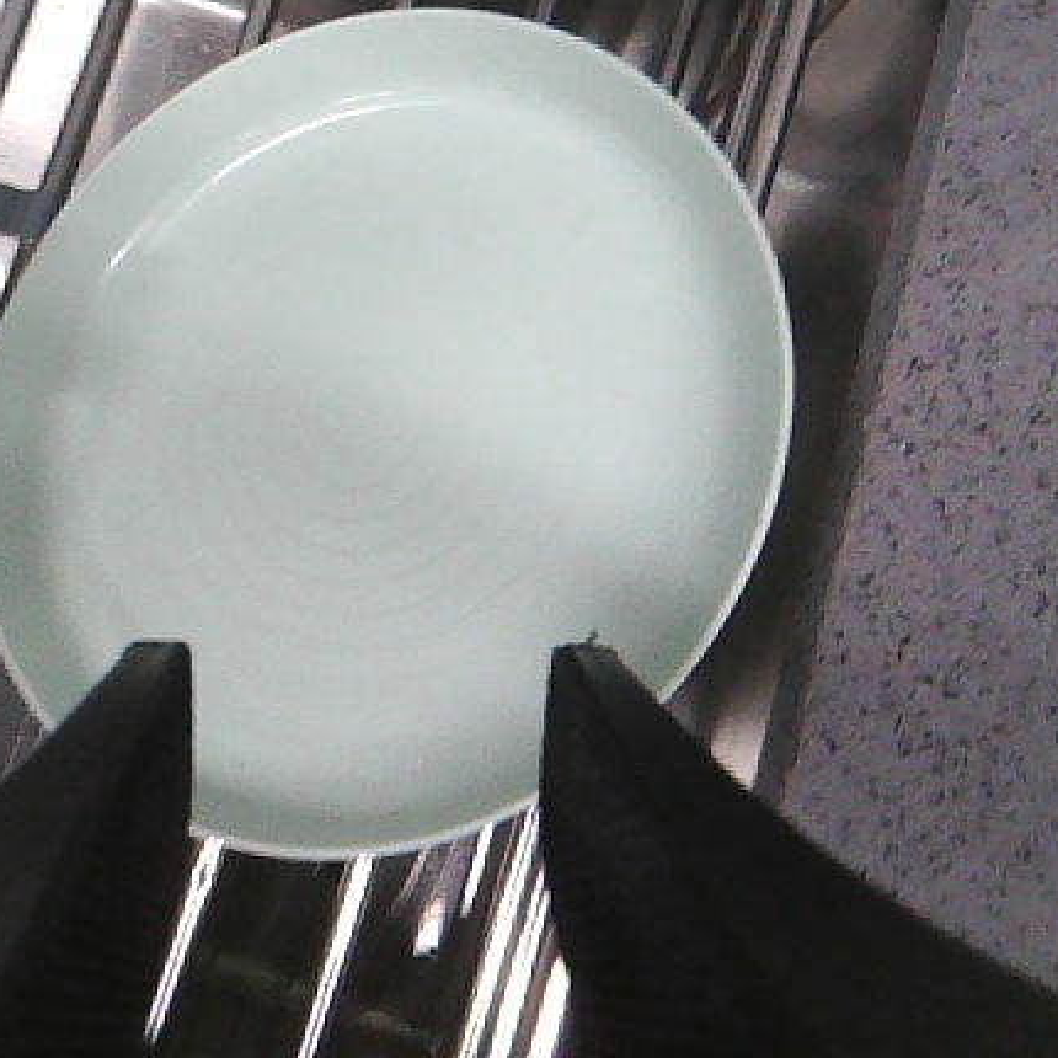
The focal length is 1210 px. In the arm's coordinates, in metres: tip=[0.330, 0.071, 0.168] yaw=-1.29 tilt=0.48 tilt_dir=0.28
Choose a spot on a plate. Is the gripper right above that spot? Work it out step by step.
Plate: at (380, 370)
Spot straight below the gripper: (358, 646)
Gap right in the image ≈ 0.004 m
Gap up in the image ≈ 0.059 m
Image right, in the arm's axes = (cos(yaw), sin(yaw)) = (cos(-1.29), sin(-1.29)) = (0.277, -0.961)
Image up, in the arm's axes = (-sin(yaw), cos(yaw)) = (0.961, 0.277)
Move = gap right × image right + gap up × image up = 0.004 × (0.277, -0.961) + 0.059 × (0.961, 0.277) = (0.058, 0.012) m
Goal = tip + move = (0.330, 0.071) + (0.058, 0.012) = (0.388, 0.083) m
Length of the move = √(0.058² + 0.012²) = 0.059 m
Lined up (within 0.02 m)? 0.059 ≥ 0.02, so no
